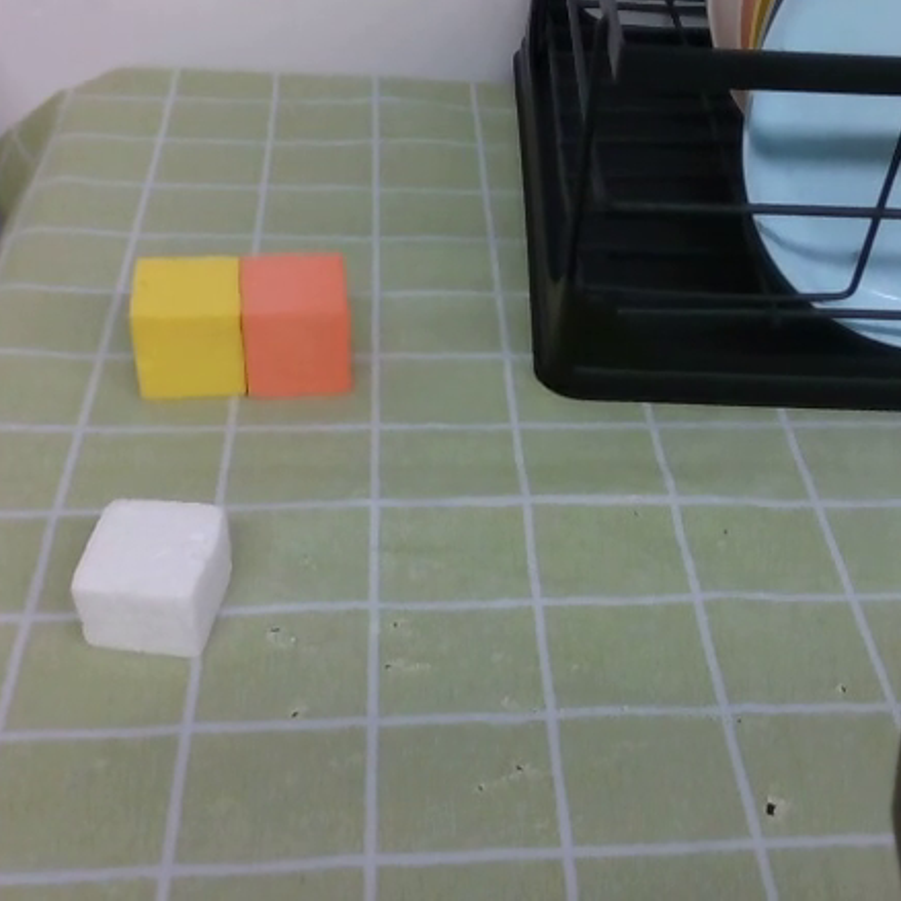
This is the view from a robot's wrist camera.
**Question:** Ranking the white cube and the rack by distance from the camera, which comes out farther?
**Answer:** the rack

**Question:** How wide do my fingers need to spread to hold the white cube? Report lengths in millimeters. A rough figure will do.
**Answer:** around 43 millimetres

